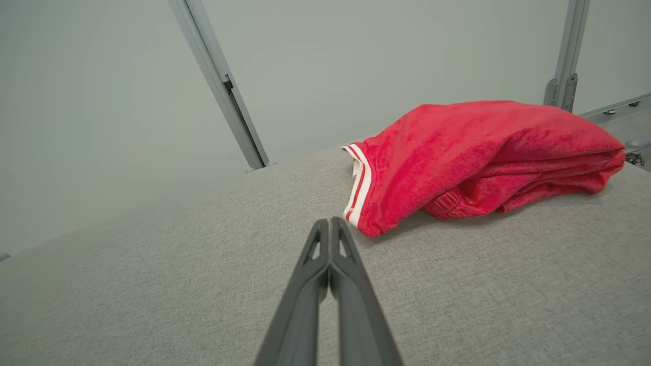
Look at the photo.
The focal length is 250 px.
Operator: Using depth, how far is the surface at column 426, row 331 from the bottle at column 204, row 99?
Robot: not in frame
